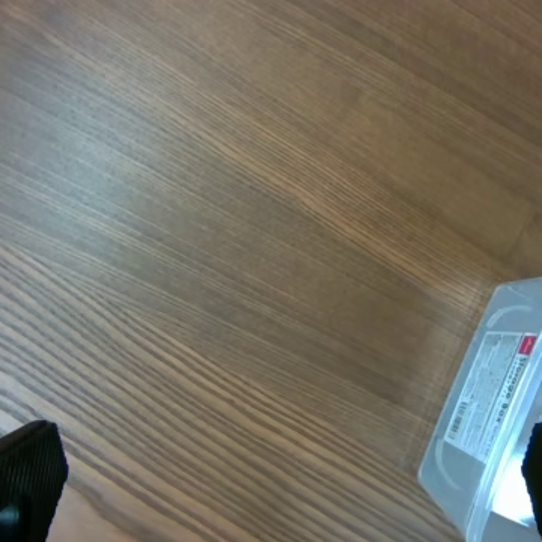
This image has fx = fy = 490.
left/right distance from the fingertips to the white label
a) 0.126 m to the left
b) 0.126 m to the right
b
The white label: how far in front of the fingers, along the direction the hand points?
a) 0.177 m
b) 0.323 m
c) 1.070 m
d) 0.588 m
a
